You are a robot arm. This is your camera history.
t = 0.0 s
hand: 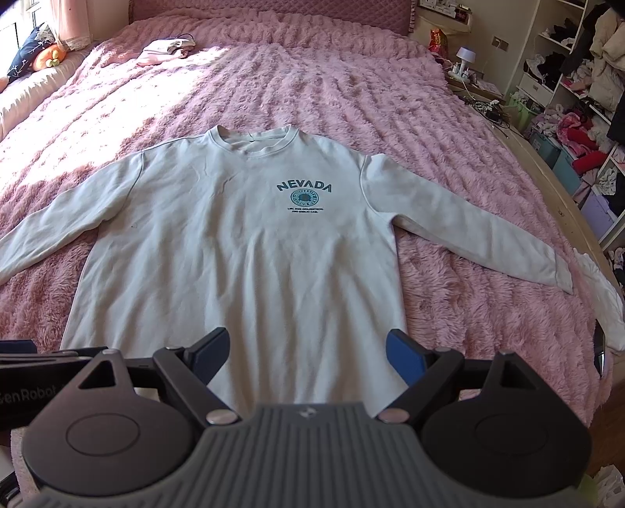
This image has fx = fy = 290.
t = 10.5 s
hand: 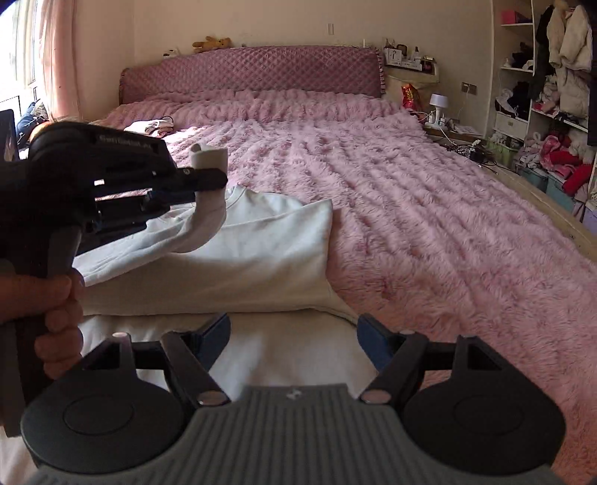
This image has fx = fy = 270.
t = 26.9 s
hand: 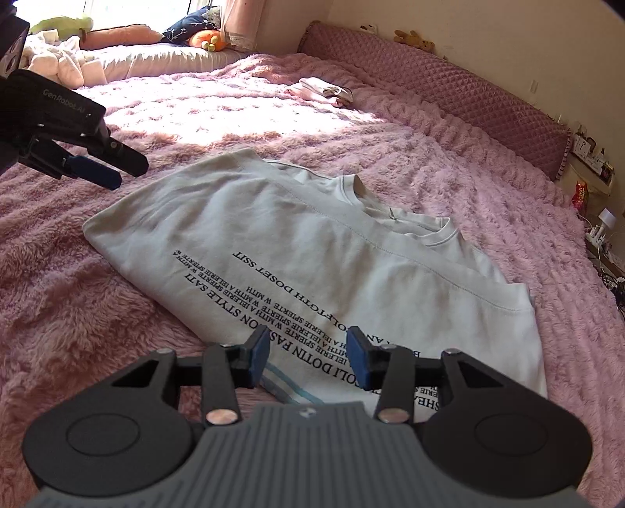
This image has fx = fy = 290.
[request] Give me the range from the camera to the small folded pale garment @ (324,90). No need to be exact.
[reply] The small folded pale garment @ (324,90) sits about 117cm away.
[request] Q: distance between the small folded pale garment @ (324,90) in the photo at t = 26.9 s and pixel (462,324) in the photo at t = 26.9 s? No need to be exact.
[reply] I'd say 124cm.
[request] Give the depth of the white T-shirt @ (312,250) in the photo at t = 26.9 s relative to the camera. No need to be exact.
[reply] Maybe 28cm.
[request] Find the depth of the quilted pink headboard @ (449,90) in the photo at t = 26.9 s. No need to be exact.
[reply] I'd say 149cm.
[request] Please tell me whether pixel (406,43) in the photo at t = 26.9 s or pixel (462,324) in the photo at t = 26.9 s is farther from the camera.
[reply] Probably pixel (406,43) in the photo at t = 26.9 s.
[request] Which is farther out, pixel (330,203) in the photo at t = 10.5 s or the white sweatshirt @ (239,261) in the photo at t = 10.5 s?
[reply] I'd go with pixel (330,203) in the photo at t = 10.5 s.
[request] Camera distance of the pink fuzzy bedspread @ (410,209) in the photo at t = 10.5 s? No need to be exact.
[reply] Roughly 46cm.
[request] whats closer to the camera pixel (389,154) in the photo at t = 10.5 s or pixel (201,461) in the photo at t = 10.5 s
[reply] pixel (201,461) in the photo at t = 10.5 s
